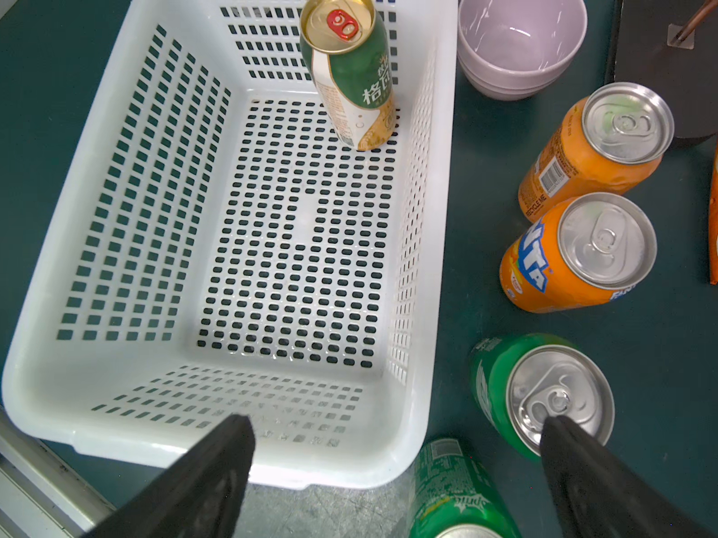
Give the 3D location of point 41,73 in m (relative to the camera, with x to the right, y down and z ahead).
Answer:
(-0.397, -0.230, 0.420)

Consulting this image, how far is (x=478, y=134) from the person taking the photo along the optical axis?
12.42 inches

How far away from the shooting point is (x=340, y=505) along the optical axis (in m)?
0.268

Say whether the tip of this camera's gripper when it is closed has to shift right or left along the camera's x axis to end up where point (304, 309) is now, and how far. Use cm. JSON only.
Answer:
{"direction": "left", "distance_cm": 6.2}

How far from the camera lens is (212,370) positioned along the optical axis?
0.283 meters

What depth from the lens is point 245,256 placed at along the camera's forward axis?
32.1 cm

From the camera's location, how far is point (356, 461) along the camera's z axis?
0.174 m

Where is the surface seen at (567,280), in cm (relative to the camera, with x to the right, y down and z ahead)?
(12.8, 0.7, 17.4)

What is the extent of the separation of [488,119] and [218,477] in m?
0.358

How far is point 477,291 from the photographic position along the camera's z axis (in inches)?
11.20

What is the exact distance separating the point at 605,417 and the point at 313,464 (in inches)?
6.40

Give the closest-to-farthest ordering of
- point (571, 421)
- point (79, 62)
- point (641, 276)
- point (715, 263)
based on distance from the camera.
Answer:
1. point (571, 421)
2. point (641, 276)
3. point (715, 263)
4. point (79, 62)

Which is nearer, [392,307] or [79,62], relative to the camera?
[392,307]

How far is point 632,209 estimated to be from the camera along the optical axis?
166 mm

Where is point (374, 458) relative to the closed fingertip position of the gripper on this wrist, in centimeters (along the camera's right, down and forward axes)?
(-0.1, 5.1, 7.7)

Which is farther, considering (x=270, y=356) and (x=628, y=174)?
(x=270, y=356)

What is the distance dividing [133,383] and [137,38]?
0.839 feet

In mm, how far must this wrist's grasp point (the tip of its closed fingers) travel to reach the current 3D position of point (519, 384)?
104

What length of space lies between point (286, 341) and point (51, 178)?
337 millimetres

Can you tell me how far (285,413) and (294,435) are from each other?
1.08 inches

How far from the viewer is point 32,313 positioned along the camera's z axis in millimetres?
219

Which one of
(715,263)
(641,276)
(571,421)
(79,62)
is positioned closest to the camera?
(571,421)

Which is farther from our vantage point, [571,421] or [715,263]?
[715,263]

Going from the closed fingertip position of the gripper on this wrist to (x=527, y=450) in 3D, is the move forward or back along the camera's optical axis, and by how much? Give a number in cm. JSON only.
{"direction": "forward", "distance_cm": 6.3}

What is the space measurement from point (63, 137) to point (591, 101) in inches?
21.50

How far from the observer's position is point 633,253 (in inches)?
6.43

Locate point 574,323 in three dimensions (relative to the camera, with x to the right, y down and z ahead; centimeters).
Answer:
(20.2, 4.8, 26.4)
